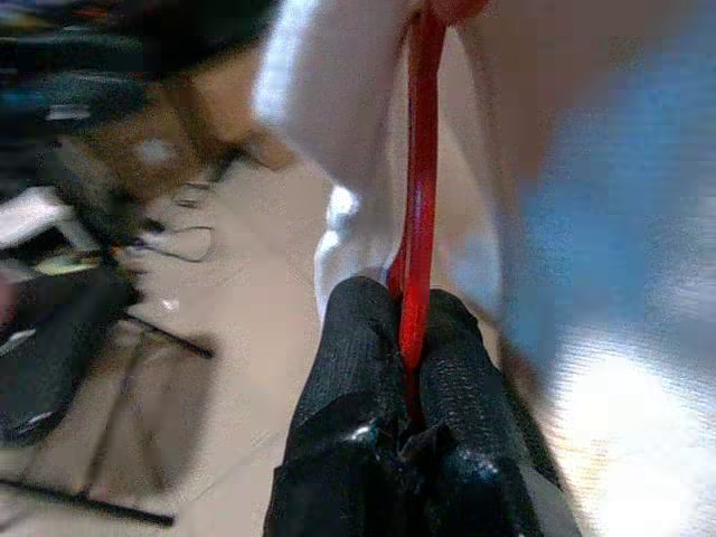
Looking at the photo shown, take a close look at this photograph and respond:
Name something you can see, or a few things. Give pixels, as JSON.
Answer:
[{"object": "red hanger bar", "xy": [422, 214]}]

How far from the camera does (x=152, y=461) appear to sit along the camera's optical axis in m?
0.92

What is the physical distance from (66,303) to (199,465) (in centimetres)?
40.6

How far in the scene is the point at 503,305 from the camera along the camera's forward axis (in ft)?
0.29

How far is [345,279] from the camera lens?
0.09 meters

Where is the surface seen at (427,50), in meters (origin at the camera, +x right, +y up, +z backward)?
(0.011, 0.031, -0.066)

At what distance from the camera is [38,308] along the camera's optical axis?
863 mm

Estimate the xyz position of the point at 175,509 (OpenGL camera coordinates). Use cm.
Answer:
(-34.2, -46.9, -85.5)

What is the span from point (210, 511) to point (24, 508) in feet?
1.38

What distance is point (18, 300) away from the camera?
878 millimetres

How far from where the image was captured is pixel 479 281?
0.307 feet

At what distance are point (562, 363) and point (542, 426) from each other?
0.46 inches

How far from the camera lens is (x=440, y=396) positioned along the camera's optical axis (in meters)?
0.06

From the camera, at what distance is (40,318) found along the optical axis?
848 mm

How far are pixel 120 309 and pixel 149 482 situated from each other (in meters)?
0.35
